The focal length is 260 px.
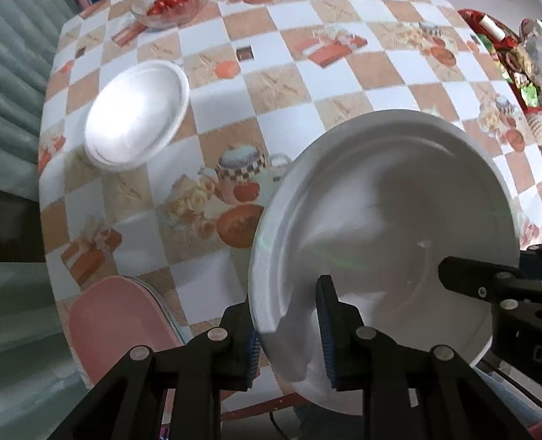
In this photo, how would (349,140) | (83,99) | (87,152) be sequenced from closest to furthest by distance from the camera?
(349,140) → (87,152) → (83,99)

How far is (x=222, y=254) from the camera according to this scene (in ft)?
0.829

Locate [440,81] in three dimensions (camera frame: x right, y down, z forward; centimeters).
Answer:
(23.6, -19.8, 27.4)

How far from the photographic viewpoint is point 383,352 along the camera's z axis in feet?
0.214

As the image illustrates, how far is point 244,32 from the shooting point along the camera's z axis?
28.7 cm

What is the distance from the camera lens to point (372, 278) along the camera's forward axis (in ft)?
0.434

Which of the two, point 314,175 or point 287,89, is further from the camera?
point 287,89

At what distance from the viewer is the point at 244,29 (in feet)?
0.943

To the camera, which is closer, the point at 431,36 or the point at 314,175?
the point at 314,175

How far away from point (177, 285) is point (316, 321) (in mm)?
177

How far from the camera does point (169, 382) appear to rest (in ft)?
0.221

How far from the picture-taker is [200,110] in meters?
0.273

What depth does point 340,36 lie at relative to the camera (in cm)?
28.4

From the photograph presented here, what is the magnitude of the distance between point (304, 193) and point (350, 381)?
0.219ft

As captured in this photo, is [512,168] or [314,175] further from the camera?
[512,168]

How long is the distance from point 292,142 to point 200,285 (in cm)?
17.3

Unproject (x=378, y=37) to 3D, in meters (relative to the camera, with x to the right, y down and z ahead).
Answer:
(0.147, -0.262, 0.284)

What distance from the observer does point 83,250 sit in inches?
10.10

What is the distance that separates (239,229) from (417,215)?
170 millimetres

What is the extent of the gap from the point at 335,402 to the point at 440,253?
98mm

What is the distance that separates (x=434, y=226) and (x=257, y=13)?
0.364 metres

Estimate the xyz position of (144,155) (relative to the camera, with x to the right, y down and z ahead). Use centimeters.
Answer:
(-12.0, -6.0, 22.0)

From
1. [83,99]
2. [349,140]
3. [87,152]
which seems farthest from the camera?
[83,99]
